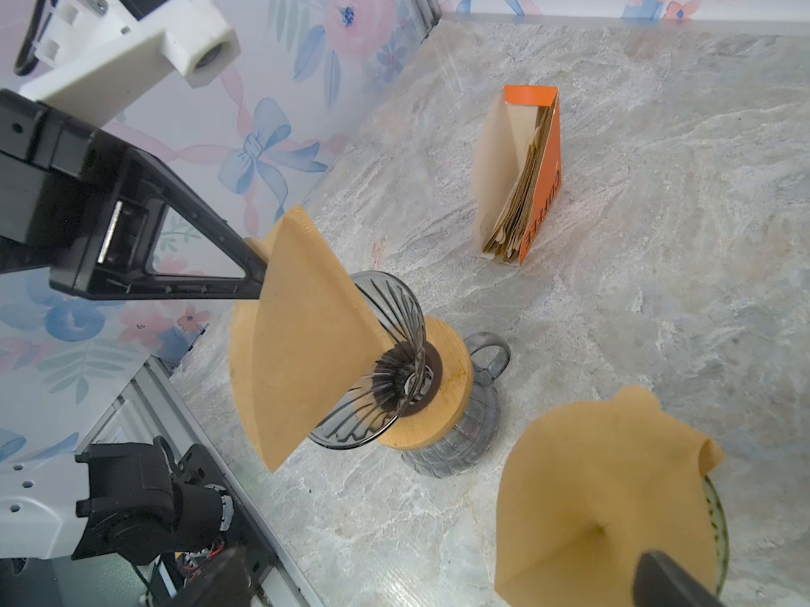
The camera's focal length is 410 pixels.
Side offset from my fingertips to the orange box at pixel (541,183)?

Around 10cm right.

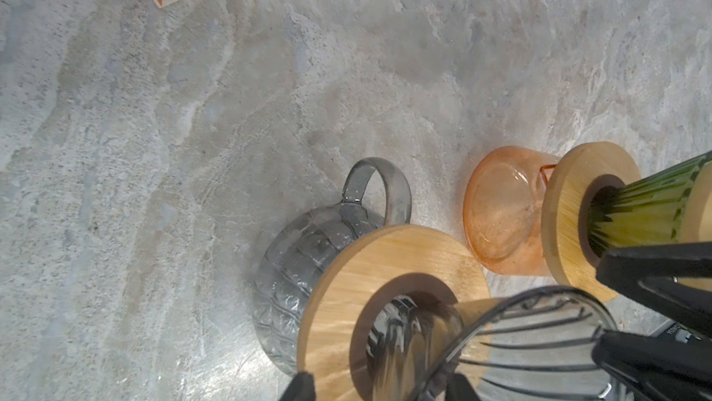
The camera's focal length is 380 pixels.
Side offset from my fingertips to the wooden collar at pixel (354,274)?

Around 1cm left.

